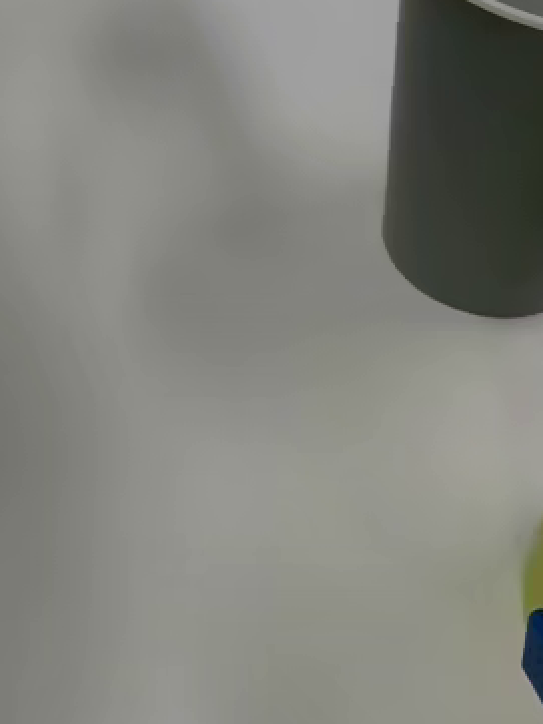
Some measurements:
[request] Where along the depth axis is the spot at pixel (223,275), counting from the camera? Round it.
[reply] 0.59 metres, roughly.
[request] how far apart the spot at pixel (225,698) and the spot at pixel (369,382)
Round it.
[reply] About 0.23 metres, straight-line.
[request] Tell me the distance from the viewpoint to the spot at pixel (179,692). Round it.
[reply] That's 0.41 metres.
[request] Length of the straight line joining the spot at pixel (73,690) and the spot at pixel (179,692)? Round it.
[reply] About 0.06 metres apart.
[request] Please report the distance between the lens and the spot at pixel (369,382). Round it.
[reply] 0.53 metres, roughly.
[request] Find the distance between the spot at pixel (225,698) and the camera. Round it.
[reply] Maybe 0.41 metres.
